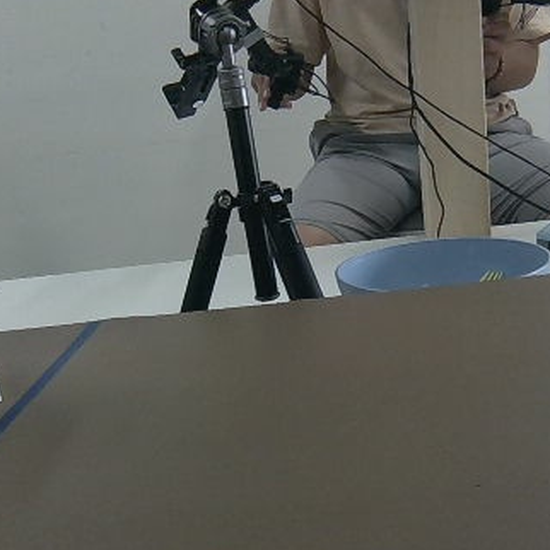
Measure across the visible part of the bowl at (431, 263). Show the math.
True span ≈ 19.6 cm
Opposite edges: (336, 272), (547, 251)
Span in the image = √((547 - 336)² + (272 - 251)²) = 212 px
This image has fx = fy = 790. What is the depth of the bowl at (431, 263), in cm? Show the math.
Depth = focal length · true span / span in the image = 790 · 19.6 / 212 = 73.0 cm
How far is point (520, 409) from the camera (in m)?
0.411
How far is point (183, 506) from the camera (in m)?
0.356
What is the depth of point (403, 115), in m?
1.554
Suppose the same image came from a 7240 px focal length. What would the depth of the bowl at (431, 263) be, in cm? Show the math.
Depth = focal length · true span / span in the image = 7240 · 19.6 / 212 = 669.4 cm
